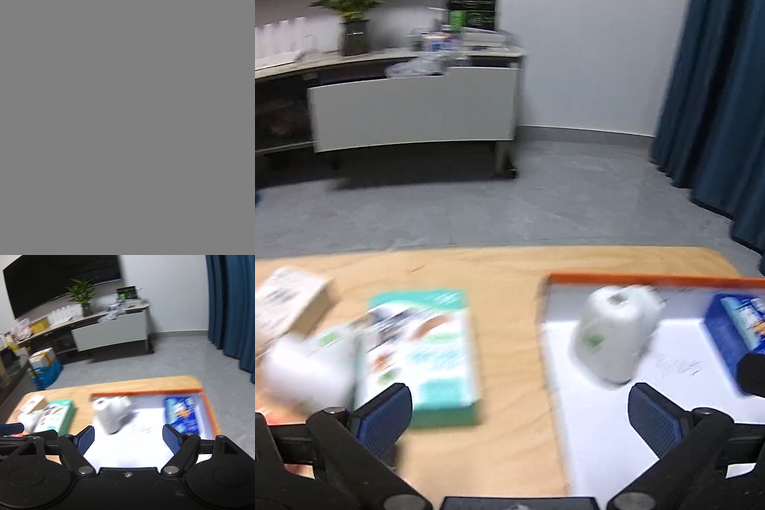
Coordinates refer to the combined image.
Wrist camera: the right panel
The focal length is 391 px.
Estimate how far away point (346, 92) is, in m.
0.89
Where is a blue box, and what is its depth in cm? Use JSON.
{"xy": [750, 327], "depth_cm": 27.7}
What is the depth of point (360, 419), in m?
0.10
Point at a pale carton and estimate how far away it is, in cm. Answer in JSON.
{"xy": [283, 304], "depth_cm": 25.9}
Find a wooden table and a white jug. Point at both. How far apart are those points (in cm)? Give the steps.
Wooden table: pixel (507, 277), depth ~ 34.5 cm
White jug: pixel (615, 338), depth ~ 24.2 cm
Offset across the image ~ 8.4 cm
Depth offset = 34.5 - 24.2 = 10.3 cm
Distance = sqrt(offset across the image**2 + depth offset**2) = sqrt(8.4**2 + 10.3**2) = 13.3 cm
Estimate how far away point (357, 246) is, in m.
0.96
